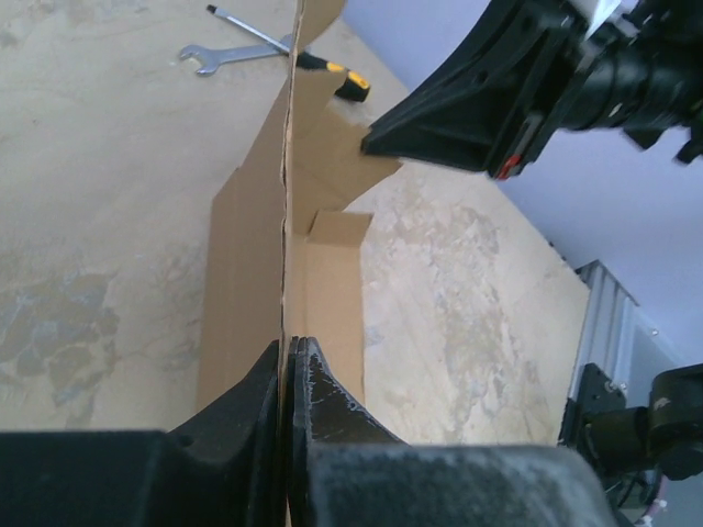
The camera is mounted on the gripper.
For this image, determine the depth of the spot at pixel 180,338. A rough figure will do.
0.34 meters

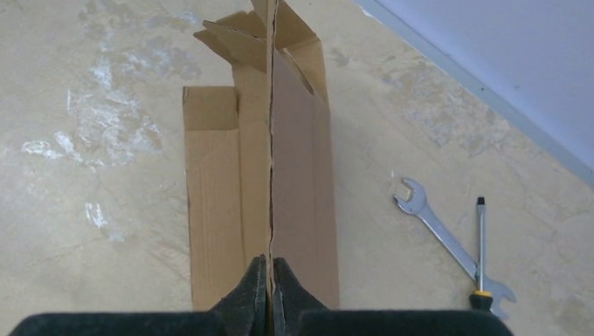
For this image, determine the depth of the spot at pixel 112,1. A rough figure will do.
0.37 meters

